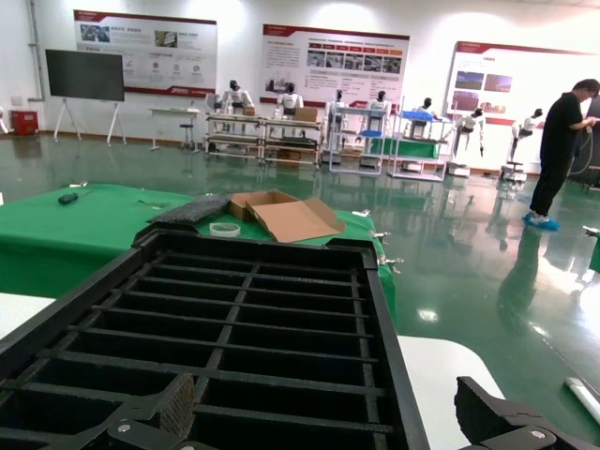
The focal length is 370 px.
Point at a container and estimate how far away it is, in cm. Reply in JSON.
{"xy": [262, 319], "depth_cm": 41.1}
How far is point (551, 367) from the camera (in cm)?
193.9
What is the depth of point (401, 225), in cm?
402.5
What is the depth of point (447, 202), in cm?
518.5
